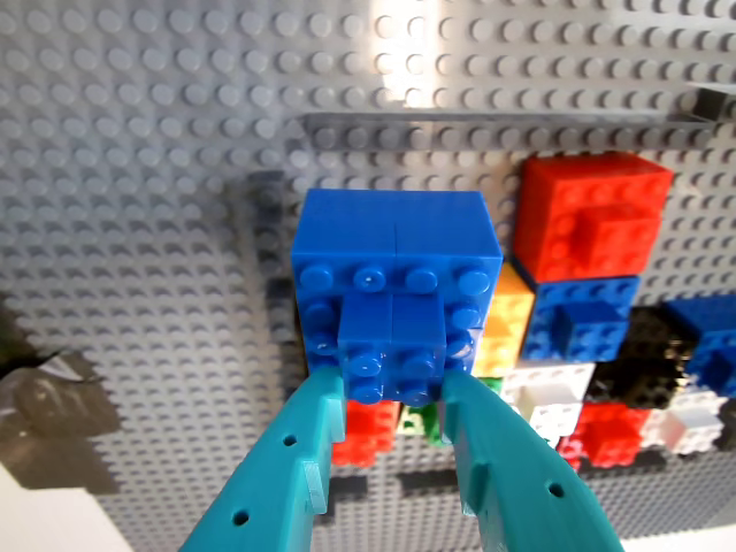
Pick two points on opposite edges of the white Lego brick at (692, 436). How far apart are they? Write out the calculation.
True size: about 1.6 cm
Opposite edges: (691, 410), (693, 451)
Apparent size = sqrt((693 - 691)^2 + (451 - 410)^2) = 41 px
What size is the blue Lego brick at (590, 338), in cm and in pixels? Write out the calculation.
True size: about 1.7 cm
Opposite edges: (590, 303), (590, 360)
Apparent size = 360 - 303 = 57 px
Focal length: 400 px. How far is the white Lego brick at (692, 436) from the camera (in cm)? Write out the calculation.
Distance = focal length * true size / apparent size = 400 * 1.6 / 41 = 15.6 cm
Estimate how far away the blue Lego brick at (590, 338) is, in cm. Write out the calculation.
Distance = focal length * true size / apparent size = 400 * 1.7 / 57 = 11.9 cm
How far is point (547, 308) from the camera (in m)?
0.119
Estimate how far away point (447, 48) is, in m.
0.098
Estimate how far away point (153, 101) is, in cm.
9.8
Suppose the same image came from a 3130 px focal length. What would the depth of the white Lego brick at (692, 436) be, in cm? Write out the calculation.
Distance = focal length * true size / apparent size = 3130 * 1.6 / 41 = 122.1 cm
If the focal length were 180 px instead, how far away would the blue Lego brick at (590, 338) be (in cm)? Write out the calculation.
Distance = focal length * true size / apparent size = 180 * 1.7 / 57 = 5.4 cm
